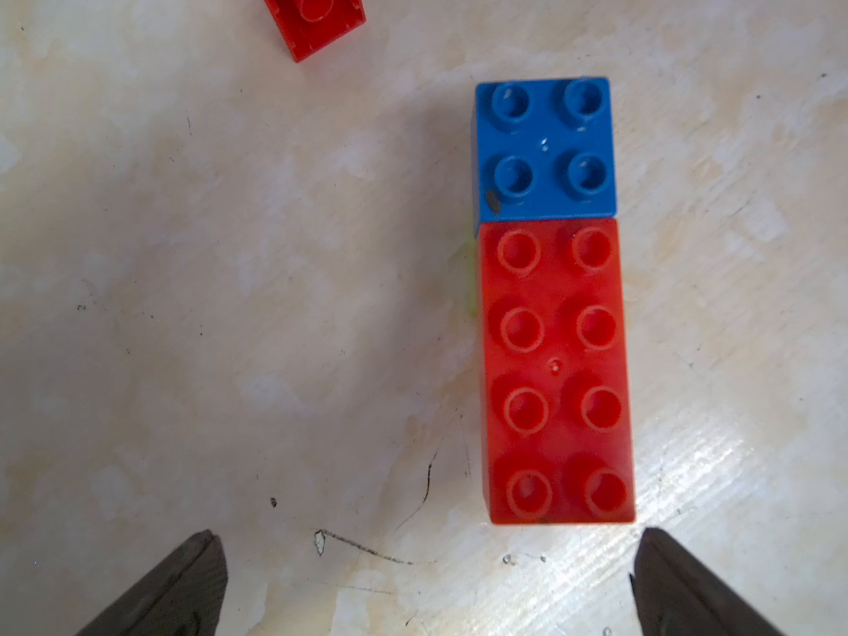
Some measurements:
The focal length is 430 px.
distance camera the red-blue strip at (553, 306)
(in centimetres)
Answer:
9.9 centimetres
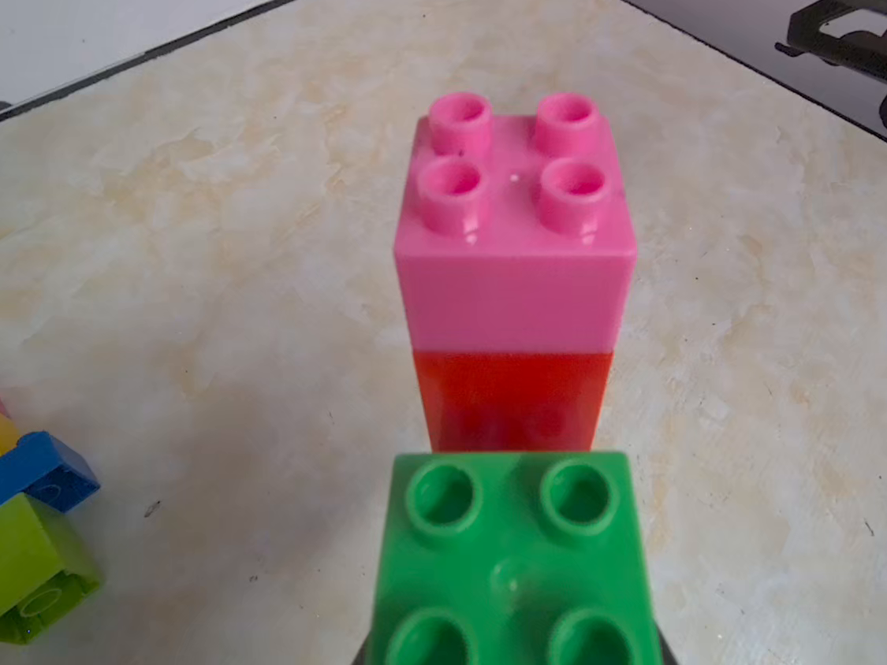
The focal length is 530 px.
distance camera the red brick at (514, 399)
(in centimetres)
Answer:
8.8 centimetres
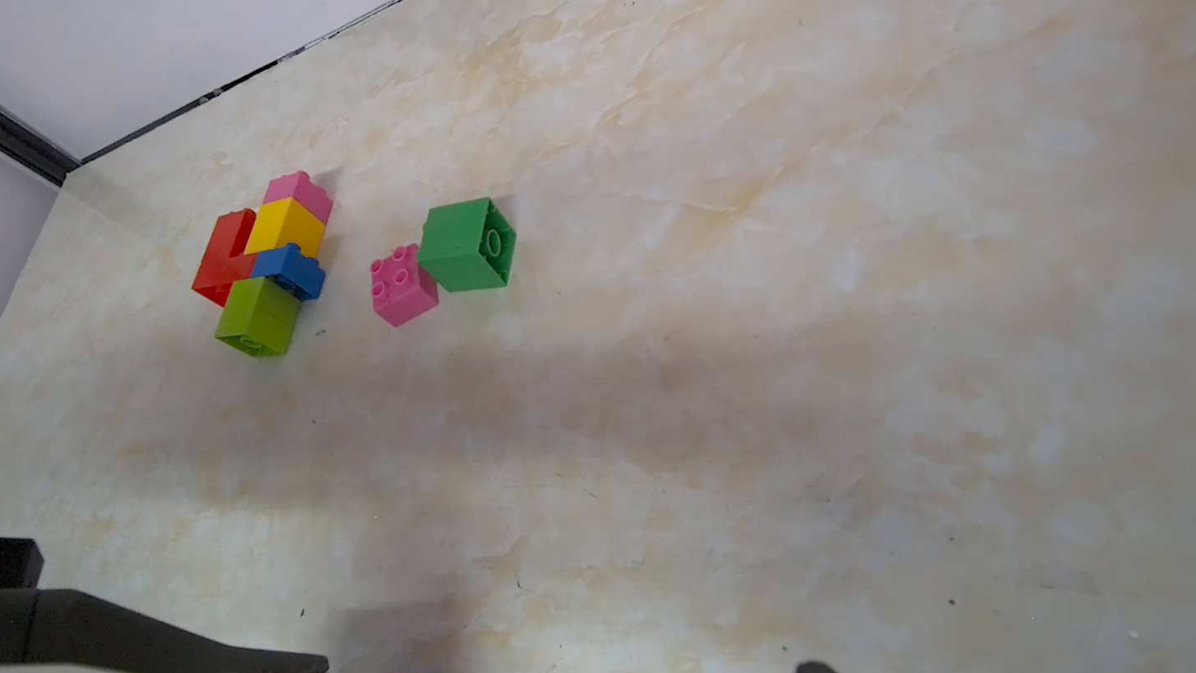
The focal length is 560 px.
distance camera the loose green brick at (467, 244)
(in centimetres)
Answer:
28.2 centimetres
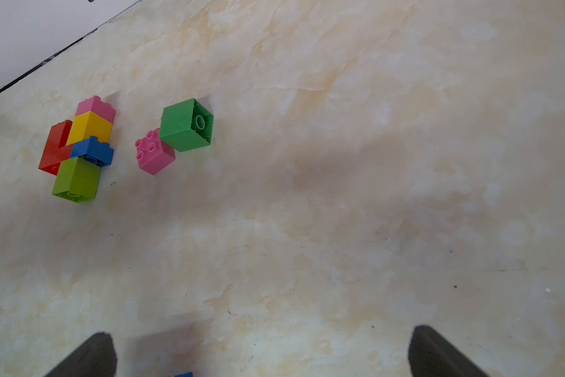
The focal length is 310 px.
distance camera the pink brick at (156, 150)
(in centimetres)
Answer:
30.3 centimetres
